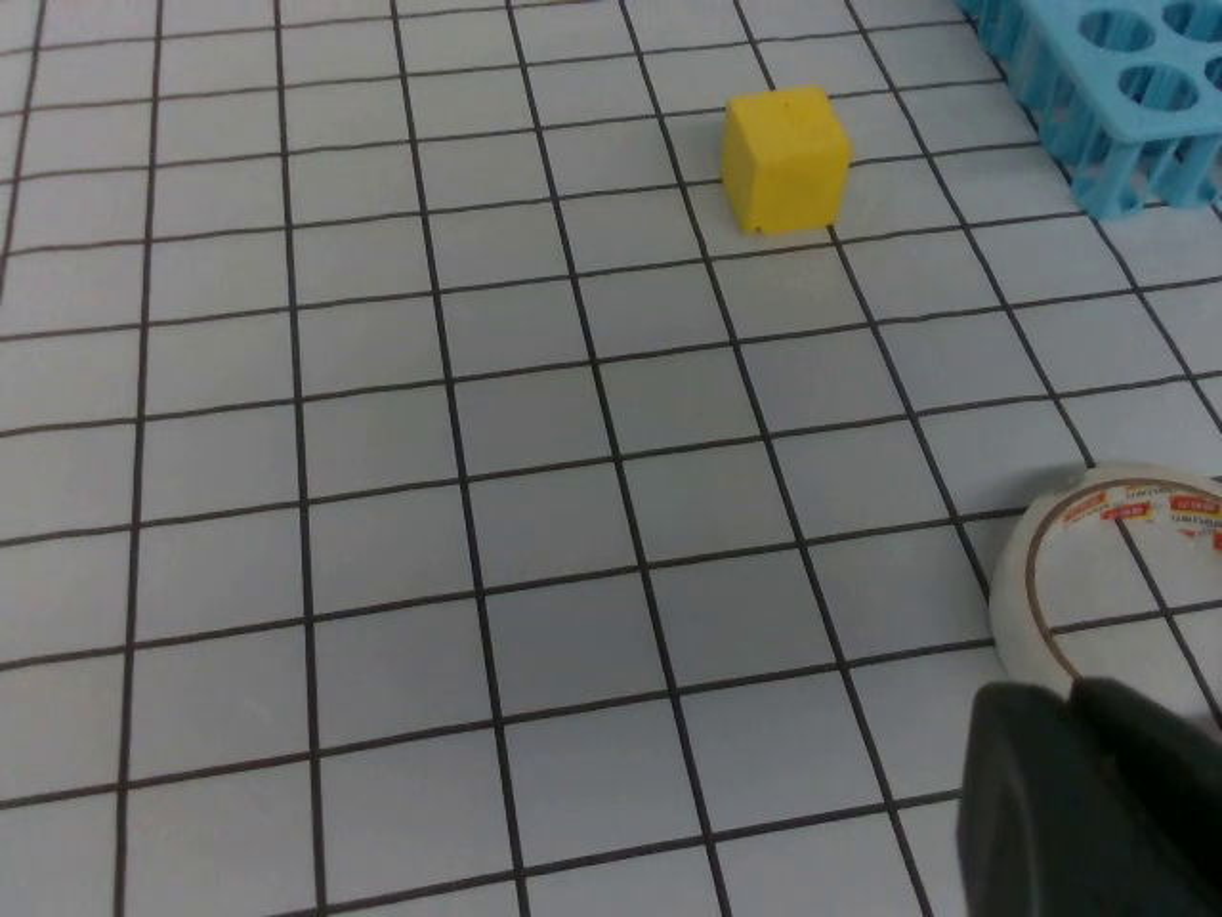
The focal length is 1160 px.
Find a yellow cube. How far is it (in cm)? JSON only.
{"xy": [787, 151], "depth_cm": 42.4}
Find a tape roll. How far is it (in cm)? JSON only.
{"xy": [1062, 562], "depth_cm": 36.2}
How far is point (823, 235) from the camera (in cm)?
45.4
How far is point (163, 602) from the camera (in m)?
0.347
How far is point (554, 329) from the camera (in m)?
0.419
